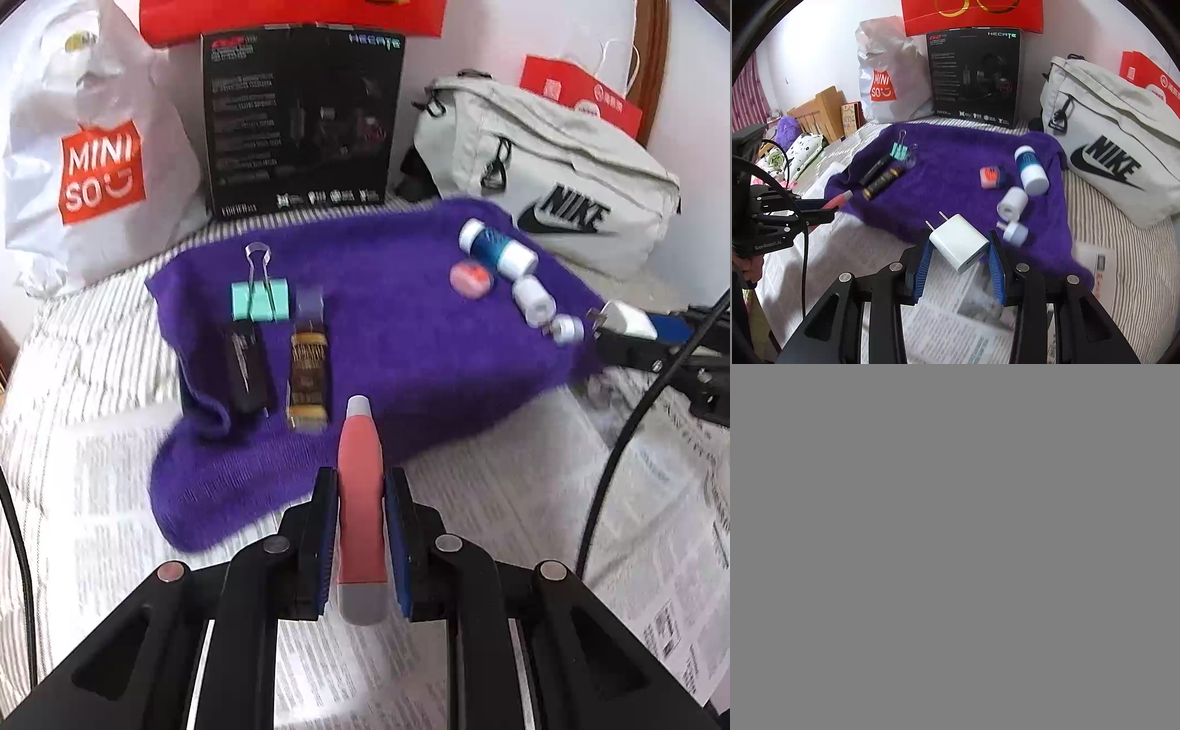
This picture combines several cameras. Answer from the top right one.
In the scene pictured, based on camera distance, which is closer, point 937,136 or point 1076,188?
point 1076,188

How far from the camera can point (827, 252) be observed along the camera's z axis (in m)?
0.179

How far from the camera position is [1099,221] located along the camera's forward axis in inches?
7.57

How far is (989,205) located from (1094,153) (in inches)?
7.34

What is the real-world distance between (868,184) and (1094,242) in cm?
35.2

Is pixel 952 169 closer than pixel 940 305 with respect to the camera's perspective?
No

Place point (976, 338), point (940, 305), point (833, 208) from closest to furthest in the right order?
1. point (976, 338)
2. point (940, 305)
3. point (833, 208)

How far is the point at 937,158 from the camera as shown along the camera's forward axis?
0.297 metres

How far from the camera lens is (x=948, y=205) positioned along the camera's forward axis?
0.225 metres

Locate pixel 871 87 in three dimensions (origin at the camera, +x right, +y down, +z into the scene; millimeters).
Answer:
(-230, -267, 347)

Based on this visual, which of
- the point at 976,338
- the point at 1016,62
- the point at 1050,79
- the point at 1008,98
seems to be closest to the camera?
the point at 976,338

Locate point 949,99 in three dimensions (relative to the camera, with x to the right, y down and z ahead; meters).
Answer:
(-0.024, -0.223, 0.379)

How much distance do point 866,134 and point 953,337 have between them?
481 millimetres

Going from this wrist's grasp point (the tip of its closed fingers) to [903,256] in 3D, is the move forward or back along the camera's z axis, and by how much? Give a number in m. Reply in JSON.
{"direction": "back", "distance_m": 0.043}

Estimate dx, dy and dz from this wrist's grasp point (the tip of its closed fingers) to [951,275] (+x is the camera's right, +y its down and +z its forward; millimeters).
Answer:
(-9, 53, 38)

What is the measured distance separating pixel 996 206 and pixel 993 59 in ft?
0.946

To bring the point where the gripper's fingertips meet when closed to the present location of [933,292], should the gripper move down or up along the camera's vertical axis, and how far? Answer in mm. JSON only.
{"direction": "down", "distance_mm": 68}

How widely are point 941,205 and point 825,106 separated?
87.2 centimetres

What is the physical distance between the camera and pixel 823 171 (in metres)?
0.312

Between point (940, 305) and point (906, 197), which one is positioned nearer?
point (940, 305)

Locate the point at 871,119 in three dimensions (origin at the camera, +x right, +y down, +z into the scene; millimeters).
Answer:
(-267, -215, 439)

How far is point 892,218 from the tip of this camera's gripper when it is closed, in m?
0.089

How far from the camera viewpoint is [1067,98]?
0.208 m

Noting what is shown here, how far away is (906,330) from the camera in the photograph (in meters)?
0.123

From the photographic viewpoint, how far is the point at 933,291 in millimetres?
154

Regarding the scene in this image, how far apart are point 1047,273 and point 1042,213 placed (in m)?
0.087

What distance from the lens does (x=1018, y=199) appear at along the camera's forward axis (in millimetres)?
190
